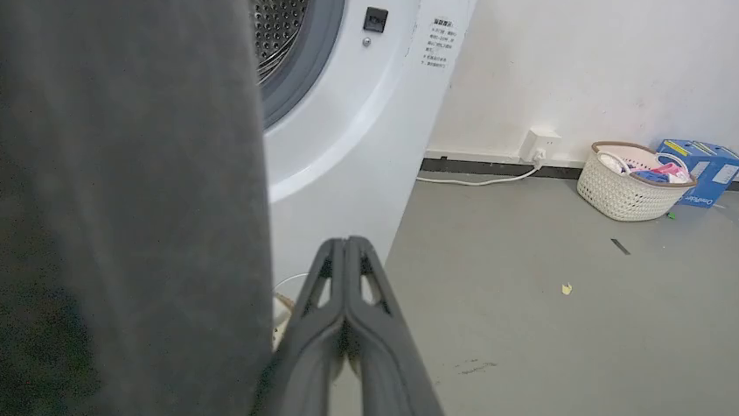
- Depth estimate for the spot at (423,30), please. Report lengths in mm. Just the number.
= 428
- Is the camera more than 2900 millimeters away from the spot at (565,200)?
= nope
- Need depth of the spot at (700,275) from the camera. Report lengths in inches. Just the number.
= 43.6
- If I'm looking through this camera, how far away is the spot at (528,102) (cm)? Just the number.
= 118.8
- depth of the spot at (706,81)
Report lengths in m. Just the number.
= 1.309
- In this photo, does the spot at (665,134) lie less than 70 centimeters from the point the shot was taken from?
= nope
